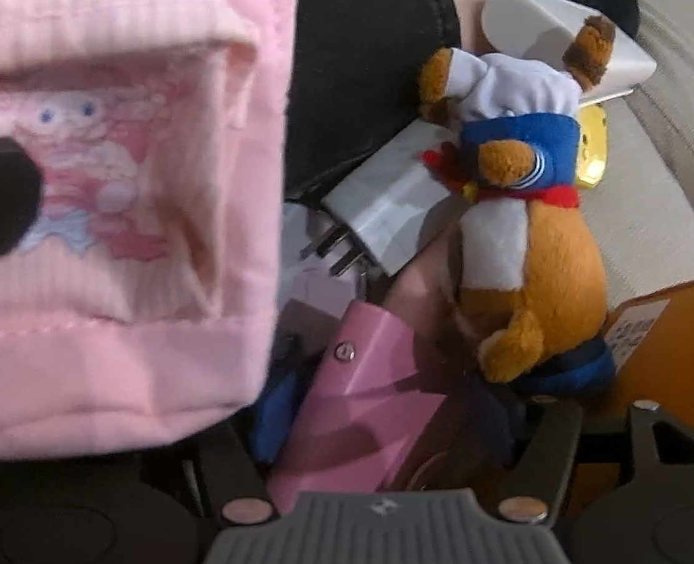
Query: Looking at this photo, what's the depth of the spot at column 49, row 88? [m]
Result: roughly 0.059 m
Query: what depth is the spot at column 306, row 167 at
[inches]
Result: roughly 6.5 in
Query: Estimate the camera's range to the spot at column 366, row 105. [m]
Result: roughly 0.156 m
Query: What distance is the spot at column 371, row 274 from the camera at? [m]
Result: roughly 0.186 m
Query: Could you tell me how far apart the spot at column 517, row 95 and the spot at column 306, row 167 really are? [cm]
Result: roughly 7.9 cm
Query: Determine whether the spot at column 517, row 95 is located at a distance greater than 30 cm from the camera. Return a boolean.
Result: false
